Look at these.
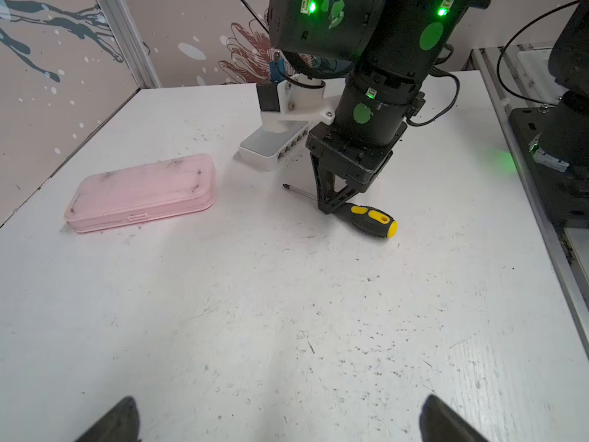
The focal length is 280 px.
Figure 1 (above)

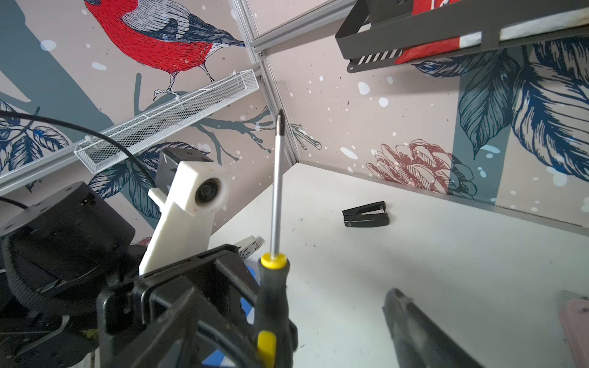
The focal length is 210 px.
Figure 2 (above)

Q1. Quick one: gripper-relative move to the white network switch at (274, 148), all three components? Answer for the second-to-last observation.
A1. Right by 0.3 cm / up by 2.3 cm / forward by 35.8 cm.

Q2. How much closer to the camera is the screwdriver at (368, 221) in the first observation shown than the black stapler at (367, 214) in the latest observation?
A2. 18.6 cm.

